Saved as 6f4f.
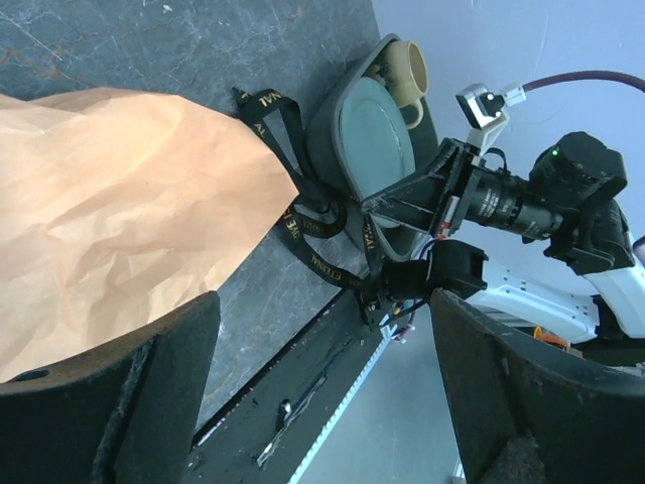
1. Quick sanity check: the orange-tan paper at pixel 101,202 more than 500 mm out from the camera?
nope
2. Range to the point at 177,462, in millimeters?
105
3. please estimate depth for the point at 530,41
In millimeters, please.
682
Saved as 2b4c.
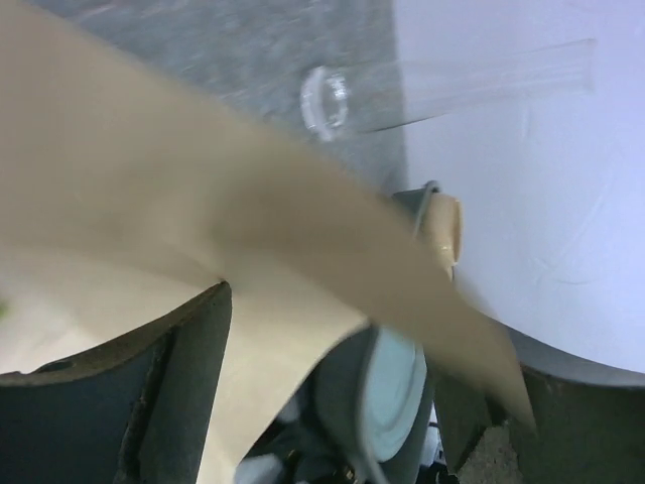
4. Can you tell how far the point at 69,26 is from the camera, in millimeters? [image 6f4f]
284
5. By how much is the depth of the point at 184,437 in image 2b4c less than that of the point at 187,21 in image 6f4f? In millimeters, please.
272
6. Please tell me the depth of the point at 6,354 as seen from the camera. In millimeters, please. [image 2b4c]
151
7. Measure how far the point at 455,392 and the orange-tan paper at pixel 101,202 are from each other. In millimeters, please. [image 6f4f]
213
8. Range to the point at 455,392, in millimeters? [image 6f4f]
118
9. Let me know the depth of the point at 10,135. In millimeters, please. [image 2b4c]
148
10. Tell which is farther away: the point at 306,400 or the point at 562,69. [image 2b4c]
point at 562,69
